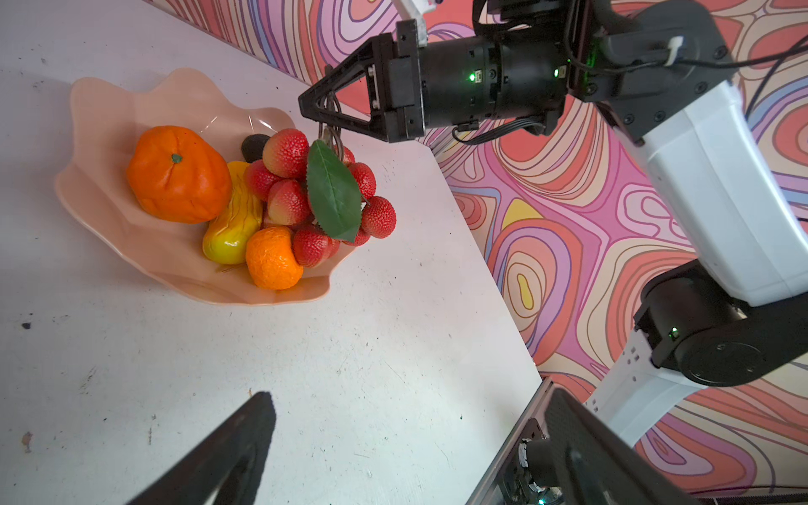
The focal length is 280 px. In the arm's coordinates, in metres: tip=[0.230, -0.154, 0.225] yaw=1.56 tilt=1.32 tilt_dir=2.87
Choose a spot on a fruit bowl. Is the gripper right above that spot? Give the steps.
Fruit bowl: pixel (100, 131)
Where the gripper would land: (195, 478)
Gap right in the picture ≈ -0.170 m
Gap up in the picture ≈ 0.193 m
Picture right, in the arm's axes = (cos(yaw), sin(yaw)) = (cos(1.56), sin(1.56)) = (0.011, 1.000)
Picture up, in the arm's axes = (-sin(yaw), cos(yaw)) = (-1.000, 0.011)
Move = gap right × picture right + gap up × picture up = -0.170 × (0.011, 1.000) + 0.193 × (-1.000, 0.011) = (-0.195, -0.168) m
Goal = tip + move = (0.230, -0.154) + (-0.195, -0.168) = (0.035, -0.322) m
Length of the move = √((-0.195)² + (-0.168)²) = 0.257 m
Lined up (within 0.02 m)? 0.257 ≥ 0.02, so no
